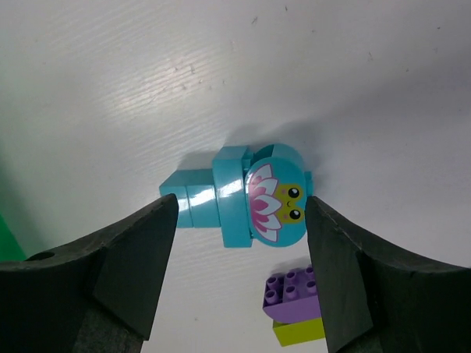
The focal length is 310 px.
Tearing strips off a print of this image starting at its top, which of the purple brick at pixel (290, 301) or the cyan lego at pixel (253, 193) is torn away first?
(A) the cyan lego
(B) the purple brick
A
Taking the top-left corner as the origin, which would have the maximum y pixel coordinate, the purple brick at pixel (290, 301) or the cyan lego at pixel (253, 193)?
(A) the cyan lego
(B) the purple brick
B
